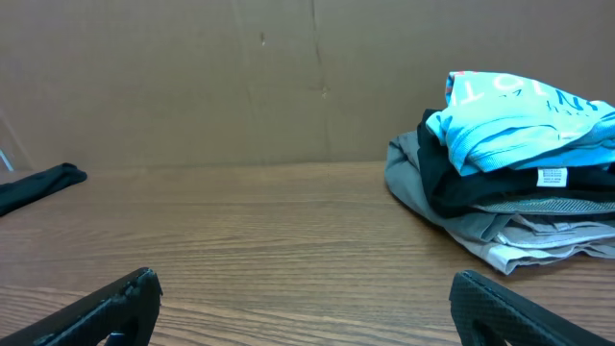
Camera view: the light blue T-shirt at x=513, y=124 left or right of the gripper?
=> right
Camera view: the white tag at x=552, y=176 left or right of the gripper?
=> right
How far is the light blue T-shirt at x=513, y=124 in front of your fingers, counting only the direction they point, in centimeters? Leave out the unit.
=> 24.2
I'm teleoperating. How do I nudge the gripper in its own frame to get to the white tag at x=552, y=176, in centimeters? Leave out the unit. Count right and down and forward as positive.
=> (23.8, 5.7, 20.0)
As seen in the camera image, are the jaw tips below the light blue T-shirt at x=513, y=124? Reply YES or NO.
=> YES
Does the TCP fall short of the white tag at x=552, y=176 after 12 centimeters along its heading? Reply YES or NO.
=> YES
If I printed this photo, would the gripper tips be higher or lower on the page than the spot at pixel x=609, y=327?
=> higher
